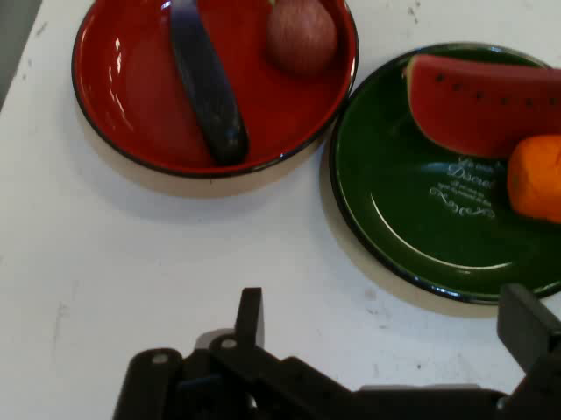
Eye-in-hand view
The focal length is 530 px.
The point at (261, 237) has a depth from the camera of 17 inches.
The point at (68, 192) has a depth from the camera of 18 inches.
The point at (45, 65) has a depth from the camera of 20 inches.
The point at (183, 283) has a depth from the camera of 16 inches.
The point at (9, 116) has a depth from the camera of 19 inches.
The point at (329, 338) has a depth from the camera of 15 inches.
